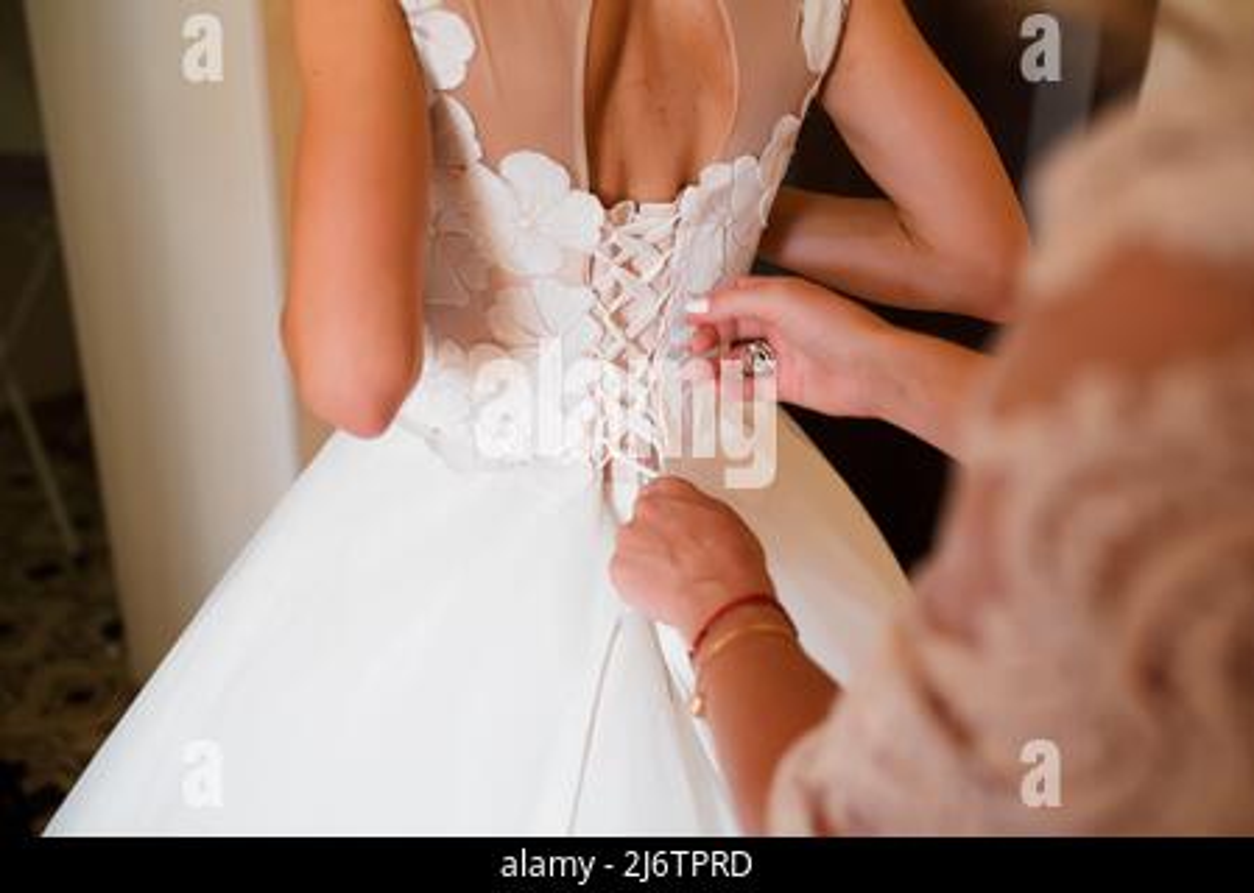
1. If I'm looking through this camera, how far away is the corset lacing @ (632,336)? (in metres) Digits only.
1.162
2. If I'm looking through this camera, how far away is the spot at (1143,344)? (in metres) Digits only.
0.662
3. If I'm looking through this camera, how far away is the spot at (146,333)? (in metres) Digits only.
1.636
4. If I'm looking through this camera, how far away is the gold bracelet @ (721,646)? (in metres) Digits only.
0.921
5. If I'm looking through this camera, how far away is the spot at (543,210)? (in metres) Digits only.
1.097
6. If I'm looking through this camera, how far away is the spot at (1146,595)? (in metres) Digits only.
0.686
